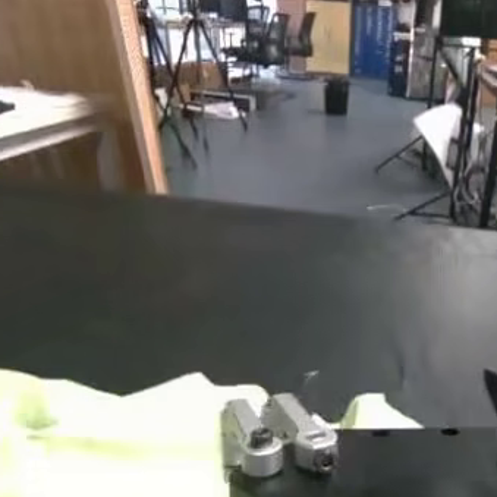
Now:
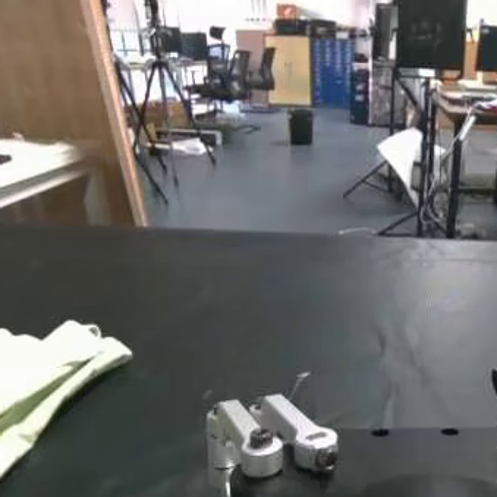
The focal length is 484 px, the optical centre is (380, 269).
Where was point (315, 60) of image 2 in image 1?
[356, 28]
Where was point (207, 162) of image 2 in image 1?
[239, 126]
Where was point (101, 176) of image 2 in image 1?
[115, 133]
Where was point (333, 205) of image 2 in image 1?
[363, 180]
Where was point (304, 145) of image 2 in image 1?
[338, 115]
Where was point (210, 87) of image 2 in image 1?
[247, 50]
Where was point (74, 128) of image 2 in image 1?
[93, 80]
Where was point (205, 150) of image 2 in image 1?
[238, 114]
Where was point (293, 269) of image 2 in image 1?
[301, 256]
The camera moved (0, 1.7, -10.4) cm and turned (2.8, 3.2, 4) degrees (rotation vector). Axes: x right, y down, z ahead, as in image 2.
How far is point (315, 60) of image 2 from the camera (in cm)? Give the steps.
Same point in image 1: (356, 28)
Lens distortion: small
Corrected for the turn = (356, 28) rotated by (-2.8, -3.2, -4) degrees = (314, 59)
Shift in x = 314 - 315 = -1 px, too small to triangulate
Depth by eye ~ 718.9 cm
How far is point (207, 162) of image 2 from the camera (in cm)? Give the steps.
Same point in image 1: (239, 126)
Lens distortion: small
Corrected for the turn = (239, 126) rotated by (-2.8, -3.2, -4) degrees = (202, 160)
Shift in x = 202 - 207 = -5 px, too small to triangulate
Depth by eye ~ 442.5 cm
